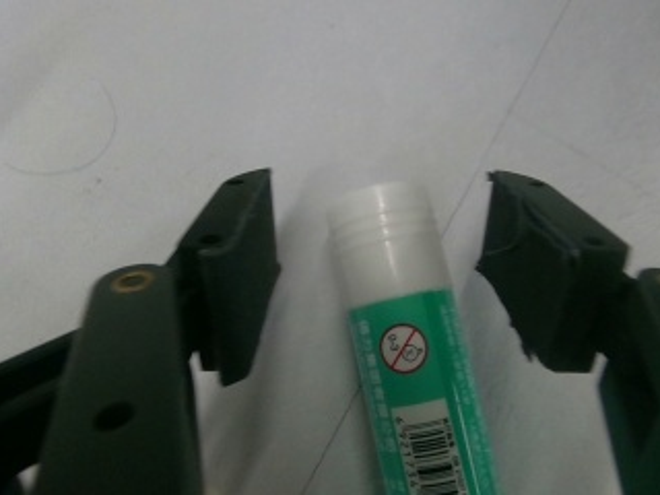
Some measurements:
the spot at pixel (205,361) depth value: 84 mm
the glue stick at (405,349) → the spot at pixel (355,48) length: 93 mm
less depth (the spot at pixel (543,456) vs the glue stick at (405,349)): the glue stick at (405,349)
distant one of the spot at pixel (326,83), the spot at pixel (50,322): the spot at pixel (326,83)
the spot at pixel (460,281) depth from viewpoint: 121 mm
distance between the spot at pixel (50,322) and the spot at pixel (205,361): 52 mm
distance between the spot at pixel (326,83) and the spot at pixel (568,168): 77 mm
